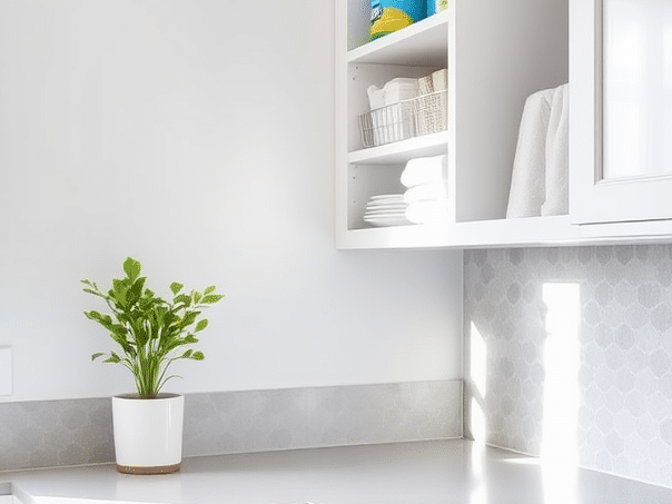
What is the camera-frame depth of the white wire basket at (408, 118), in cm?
274.0
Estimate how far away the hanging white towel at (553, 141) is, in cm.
216.0
